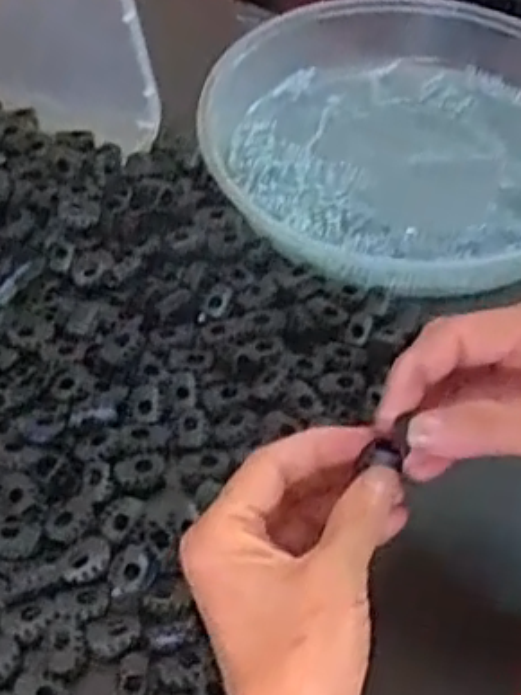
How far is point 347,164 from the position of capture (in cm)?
59.3

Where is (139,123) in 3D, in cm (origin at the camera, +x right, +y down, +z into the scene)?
(-6.9, -12.8, 59.6)

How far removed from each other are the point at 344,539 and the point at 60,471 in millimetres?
148

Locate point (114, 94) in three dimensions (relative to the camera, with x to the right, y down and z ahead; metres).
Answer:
(-0.082, -0.142, 0.589)

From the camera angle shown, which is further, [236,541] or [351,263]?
[351,263]

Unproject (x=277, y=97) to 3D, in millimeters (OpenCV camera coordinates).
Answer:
(11, -150, 629)

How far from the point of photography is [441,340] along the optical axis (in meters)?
0.36

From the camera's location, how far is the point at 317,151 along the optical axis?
0.59 meters

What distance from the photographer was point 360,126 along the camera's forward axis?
24.27 inches

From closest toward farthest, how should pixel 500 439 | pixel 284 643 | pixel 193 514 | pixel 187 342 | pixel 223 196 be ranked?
pixel 284 643, pixel 500 439, pixel 193 514, pixel 187 342, pixel 223 196

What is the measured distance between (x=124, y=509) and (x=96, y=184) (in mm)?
197

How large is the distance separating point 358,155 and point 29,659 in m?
0.35

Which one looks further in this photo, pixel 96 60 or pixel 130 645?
pixel 96 60

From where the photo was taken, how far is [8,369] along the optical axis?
1.560ft

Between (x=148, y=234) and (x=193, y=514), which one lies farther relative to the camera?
(x=148, y=234)

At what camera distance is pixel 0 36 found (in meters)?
0.59

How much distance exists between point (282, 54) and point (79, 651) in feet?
1.31

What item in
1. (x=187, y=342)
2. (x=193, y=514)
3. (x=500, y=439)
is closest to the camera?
(x=500, y=439)

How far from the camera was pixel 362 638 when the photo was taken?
325 millimetres

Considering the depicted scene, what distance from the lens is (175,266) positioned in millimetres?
523

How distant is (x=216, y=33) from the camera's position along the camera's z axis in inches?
29.66

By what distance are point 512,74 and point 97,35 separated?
0.26m

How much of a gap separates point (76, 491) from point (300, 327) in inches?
5.53
